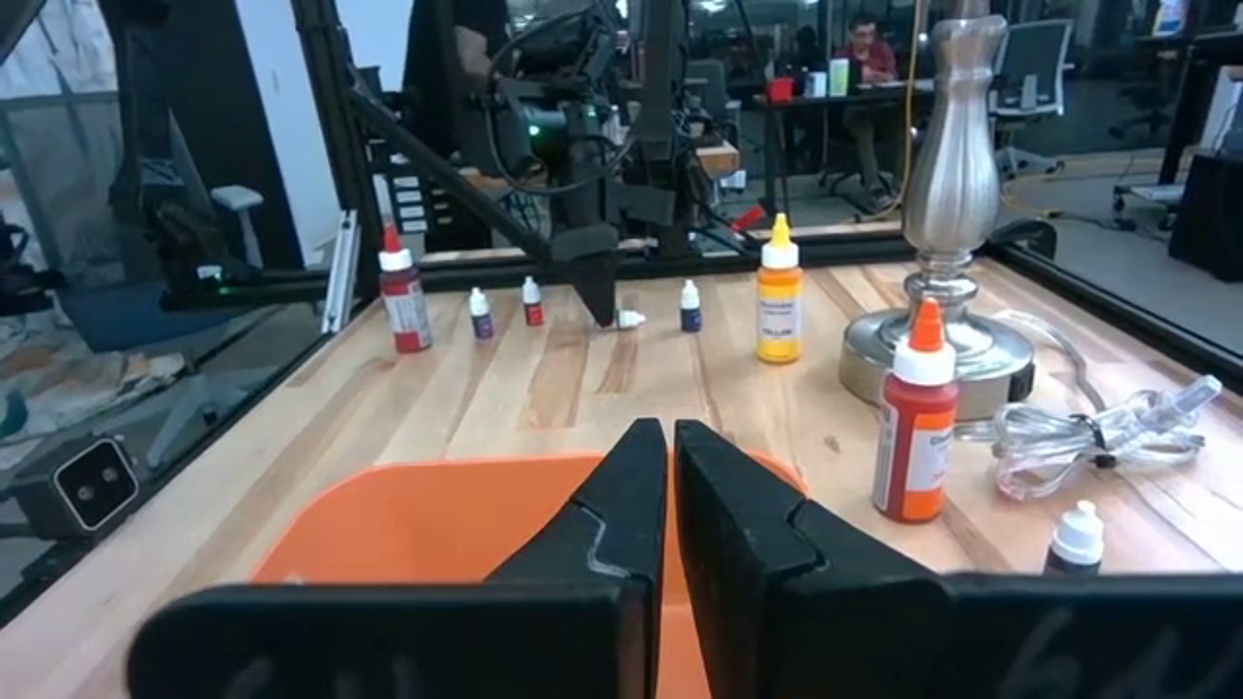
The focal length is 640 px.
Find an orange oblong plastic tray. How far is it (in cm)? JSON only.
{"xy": [385, 531], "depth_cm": 27.8}
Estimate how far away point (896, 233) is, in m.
0.782
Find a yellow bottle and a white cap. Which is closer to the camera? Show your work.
Yellow bottle: pixel (779, 332), depth: about 50.9 cm
White cap: pixel (1076, 546), depth: about 26.9 cm
Comparison: 26.9 < 50.9
Closer: white cap
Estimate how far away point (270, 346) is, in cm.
273.4
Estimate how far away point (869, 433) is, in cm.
41.7
